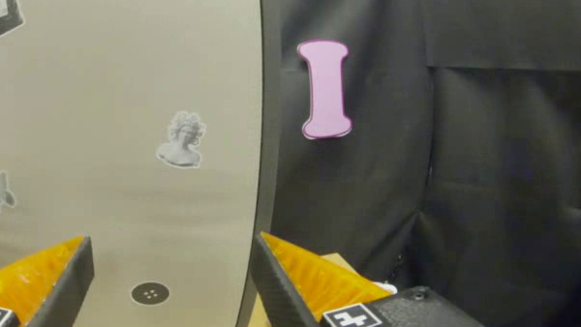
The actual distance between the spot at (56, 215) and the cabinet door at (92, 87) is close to 11.5 centimeters.
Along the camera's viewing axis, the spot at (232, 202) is 22.4 centimeters out.
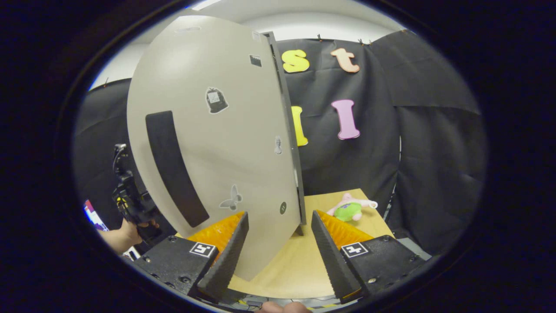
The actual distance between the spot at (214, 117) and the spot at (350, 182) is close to 93.0 centimeters.
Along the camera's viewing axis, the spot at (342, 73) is 67.5 centimeters out.
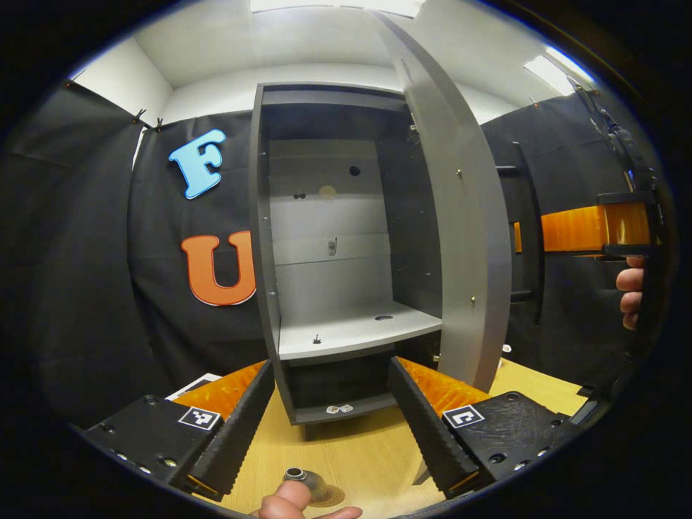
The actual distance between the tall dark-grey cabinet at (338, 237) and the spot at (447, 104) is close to 49.1 centimeters.
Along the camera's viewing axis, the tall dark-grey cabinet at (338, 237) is 66.3 centimeters out.
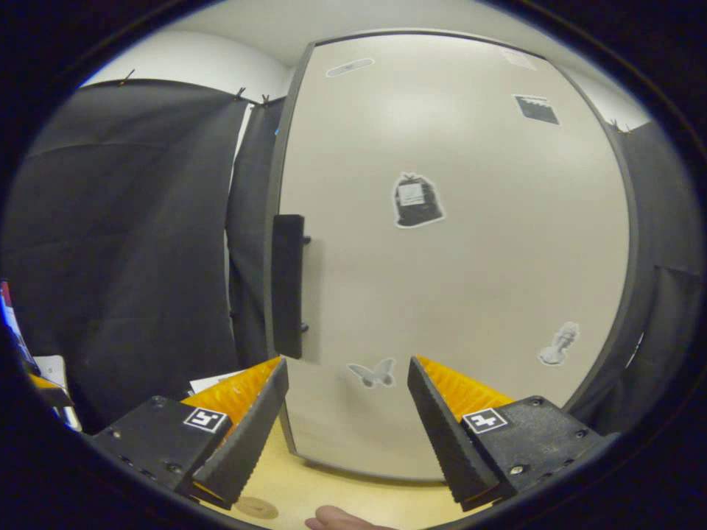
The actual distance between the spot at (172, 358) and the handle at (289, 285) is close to 92.9 centimeters.
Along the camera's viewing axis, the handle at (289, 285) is 18.6 centimeters out.
